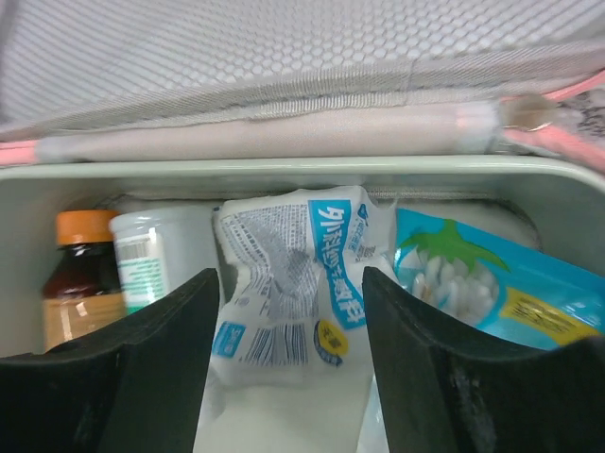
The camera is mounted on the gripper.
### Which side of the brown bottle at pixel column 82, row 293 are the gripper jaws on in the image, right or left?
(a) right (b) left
(a)

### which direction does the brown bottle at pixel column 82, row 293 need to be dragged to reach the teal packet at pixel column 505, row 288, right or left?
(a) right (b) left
(a)

